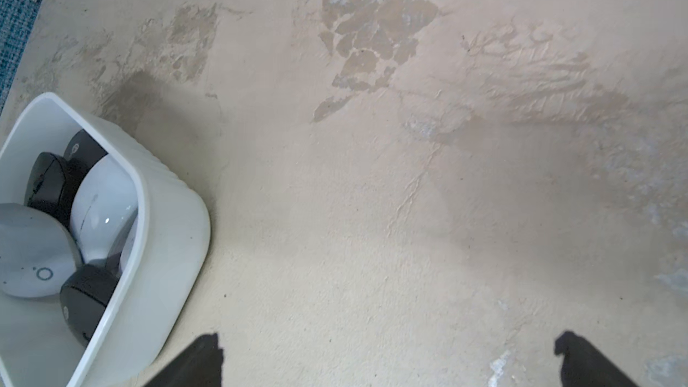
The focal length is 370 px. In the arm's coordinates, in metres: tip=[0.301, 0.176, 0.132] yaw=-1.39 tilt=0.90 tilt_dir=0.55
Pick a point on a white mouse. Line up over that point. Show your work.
White mouse: at (29, 245)
Going straight down, the gripper lands at: (484, 327)
Offset right in the picture ~ -0.355 m
Offset up in the picture ~ 0.049 m
Picture right, in the arm's axes = (cos(yaw), sin(yaw)) = (cos(-1.39), sin(-1.39)) = (0.180, -0.984)
Picture up, in the arm's axes = (-sin(yaw), cos(yaw)) = (0.984, 0.180)
Move = offset right * picture right + offset up * picture up = -0.355 * (0.180, -0.984) + 0.049 * (0.984, 0.180) = (-0.016, 0.358) m
New position = tip + move = (0.301, 0.176) + (-0.016, 0.358) = (0.285, 0.534) m
Length of the move = sqrt((-0.016)**2 + 0.358**2) = 0.358 m
Lined up before the move (within 0.02 m)? 0.358 >= 0.02, so no
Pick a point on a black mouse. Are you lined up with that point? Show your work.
Black mouse: at (87, 288)
Going straight down, the gripper lands at: (484, 327)
Offset right in the picture ~ -0.294 m
Offset up in the picture ~ 0.018 m
Picture right, in the arm's axes = (cos(yaw), sin(yaw)) = (cos(-1.39), sin(-1.39)) = (0.180, -0.984)
Picture up, in the arm's axes = (-sin(yaw), cos(yaw)) = (0.984, 0.180)
Move = offset right * picture right + offset up * picture up = -0.294 * (0.180, -0.984) + 0.018 * (0.984, 0.180) = (-0.035, 0.293) m
New position = tip + move = (0.301, 0.176) + (-0.035, 0.293) = (0.266, 0.469) m
Length of the move = sqrt((-0.035)**2 + 0.293**2) = 0.295 m
Lined up (within 0.02 m)? 0.295 >= 0.02, so no
